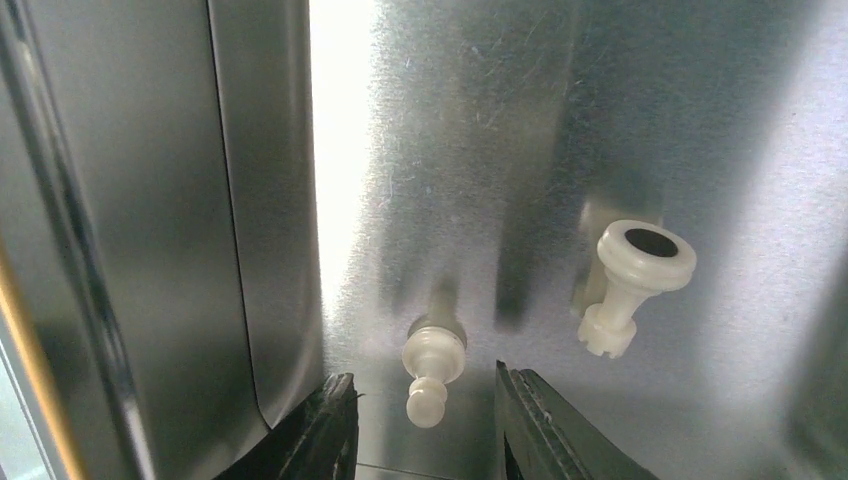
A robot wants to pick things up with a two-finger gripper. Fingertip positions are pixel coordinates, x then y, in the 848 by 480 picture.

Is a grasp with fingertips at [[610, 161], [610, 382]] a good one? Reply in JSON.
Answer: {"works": true}

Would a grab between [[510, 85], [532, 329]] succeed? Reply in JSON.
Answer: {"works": false, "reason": "misses"}

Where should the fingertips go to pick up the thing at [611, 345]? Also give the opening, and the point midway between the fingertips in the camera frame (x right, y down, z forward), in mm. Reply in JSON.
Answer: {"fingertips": [[567, 395], [686, 137]], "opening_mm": 65, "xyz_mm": [42, 9, 94]}

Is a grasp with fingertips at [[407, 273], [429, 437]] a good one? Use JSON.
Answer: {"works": true}

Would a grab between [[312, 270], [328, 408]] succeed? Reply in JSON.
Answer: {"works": false, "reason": "misses"}

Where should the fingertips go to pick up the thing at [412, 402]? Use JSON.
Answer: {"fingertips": [[383, 333], [483, 385]]}

